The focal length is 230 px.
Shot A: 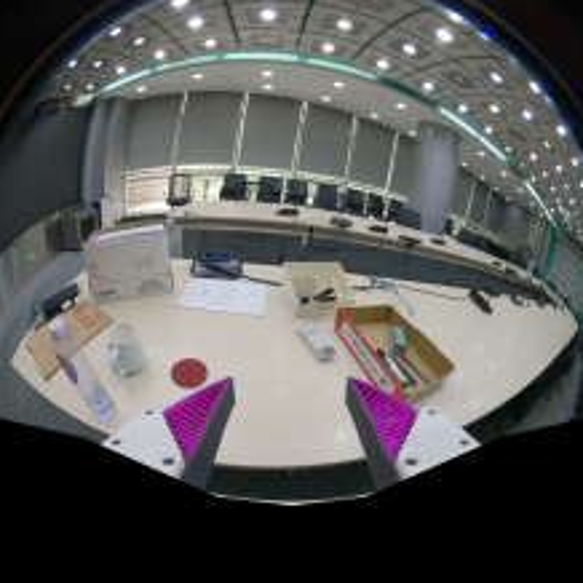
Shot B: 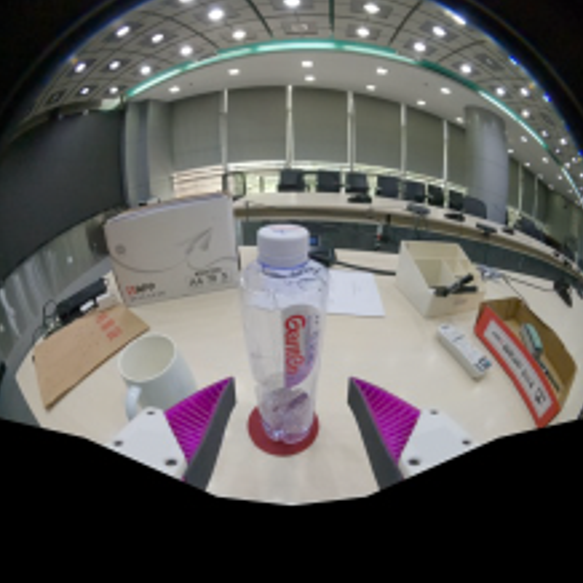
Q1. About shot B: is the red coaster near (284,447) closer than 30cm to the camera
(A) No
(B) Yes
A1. (B)

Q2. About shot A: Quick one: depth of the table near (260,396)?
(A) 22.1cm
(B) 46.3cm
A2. (B)

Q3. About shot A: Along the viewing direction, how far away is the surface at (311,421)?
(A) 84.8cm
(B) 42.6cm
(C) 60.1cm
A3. (B)

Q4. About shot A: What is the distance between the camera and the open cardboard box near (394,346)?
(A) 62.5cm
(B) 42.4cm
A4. (A)

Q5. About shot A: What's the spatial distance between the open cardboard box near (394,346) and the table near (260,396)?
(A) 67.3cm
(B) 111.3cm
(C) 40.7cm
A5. (C)

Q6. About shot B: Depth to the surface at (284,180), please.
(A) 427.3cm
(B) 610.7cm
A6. (A)

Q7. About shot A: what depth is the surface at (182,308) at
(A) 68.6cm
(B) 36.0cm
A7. (A)

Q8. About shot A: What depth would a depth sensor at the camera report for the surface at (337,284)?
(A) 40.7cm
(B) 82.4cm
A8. (B)

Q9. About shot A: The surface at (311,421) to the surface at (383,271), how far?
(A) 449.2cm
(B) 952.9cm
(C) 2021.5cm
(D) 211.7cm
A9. (D)

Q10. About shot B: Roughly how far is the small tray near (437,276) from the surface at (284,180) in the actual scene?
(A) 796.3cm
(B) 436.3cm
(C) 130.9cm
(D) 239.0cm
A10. (B)

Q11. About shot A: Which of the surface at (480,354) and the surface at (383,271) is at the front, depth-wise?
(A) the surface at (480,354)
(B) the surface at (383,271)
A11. (A)

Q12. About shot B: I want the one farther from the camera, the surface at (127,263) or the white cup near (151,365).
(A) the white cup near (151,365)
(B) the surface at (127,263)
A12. (B)

